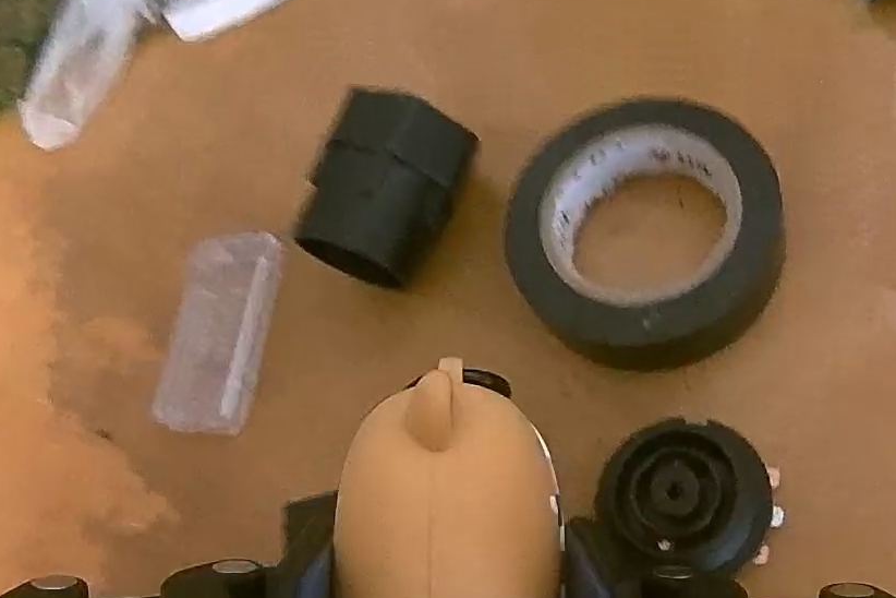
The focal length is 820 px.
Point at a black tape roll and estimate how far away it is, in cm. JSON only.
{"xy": [667, 327], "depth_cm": 18.7}
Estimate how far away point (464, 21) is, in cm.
27.7
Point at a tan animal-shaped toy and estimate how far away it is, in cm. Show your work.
Location: (449, 519)
Endpoints: (335, 555), (560, 555)
Span in pixels = 560 − 335 = 225 px
Real span ≈ 3.3 cm
Distance from the camera = focal length × real span ÷ span in pixels = 820 × 3.3 ÷ 225 = 12.0 cm
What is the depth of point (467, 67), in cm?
26.8
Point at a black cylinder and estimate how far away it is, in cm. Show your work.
Location: (395, 160)
Endpoints: (320, 156), (448, 216)
Span in pixels = √((448 − 320)² + (216 − 156)²) = 141 px
Real span ≈ 4.0 cm
Distance from the camera = focal length × real span ÷ span in pixels = 820 × 4.0 ÷ 141 = 23.3 cm
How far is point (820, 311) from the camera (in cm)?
19.0
